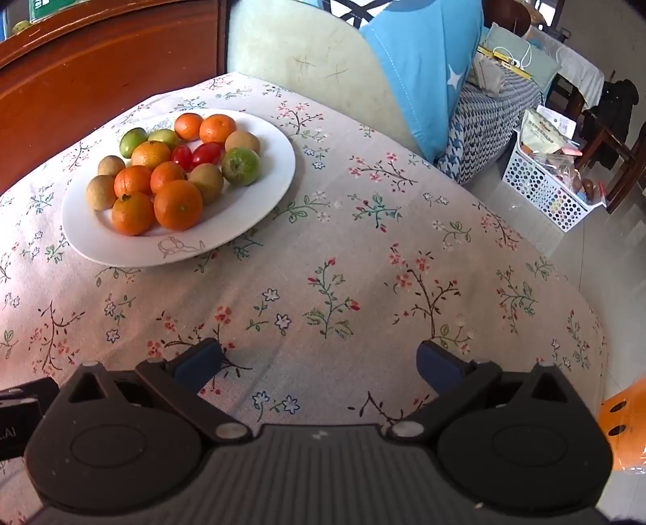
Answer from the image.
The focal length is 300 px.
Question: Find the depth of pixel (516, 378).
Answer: Around 75 mm.

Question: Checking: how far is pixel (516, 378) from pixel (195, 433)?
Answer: Around 91 mm.

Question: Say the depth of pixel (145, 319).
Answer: Around 152 mm.

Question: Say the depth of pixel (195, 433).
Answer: That's 52 mm.

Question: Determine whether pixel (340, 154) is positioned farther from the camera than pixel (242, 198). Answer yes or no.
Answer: yes

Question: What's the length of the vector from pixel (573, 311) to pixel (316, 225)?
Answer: ~238 mm

